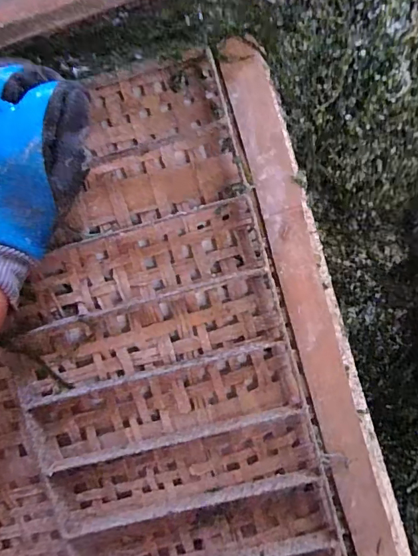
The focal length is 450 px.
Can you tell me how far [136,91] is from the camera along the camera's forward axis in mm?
377

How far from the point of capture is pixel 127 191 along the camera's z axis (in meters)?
0.380

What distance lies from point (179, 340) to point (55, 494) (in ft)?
0.570

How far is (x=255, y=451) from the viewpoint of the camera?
397 mm

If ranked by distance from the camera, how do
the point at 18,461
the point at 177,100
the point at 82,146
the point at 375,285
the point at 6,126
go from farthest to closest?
1. the point at 375,285
2. the point at 18,461
3. the point at 177,100
4. the point at 82,146
5. the point at 6,126

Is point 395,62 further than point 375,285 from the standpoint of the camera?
No

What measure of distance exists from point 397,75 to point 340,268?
20.6cm

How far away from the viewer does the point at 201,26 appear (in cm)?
33.0

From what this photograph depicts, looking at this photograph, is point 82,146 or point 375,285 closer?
point 82,146

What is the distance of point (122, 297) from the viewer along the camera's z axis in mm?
384

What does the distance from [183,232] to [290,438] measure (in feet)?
0.675

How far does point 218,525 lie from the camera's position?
39.8 cm

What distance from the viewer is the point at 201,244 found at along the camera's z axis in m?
0.386

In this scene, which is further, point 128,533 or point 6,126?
point 128,533

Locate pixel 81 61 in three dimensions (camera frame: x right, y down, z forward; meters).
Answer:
(-0.103, -0.176, 0.362)

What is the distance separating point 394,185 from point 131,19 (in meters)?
0.297

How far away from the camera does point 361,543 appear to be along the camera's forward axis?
15.65 inches

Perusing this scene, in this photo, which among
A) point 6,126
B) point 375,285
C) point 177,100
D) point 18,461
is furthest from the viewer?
point 375,285

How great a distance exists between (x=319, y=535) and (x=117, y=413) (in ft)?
0.669

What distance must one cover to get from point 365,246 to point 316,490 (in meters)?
0.257

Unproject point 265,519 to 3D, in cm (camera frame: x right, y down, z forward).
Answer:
(5.1, 21.6, 40.1)

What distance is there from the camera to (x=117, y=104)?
1.230 ft

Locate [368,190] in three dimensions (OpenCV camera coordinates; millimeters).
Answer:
(167, -91, 457)
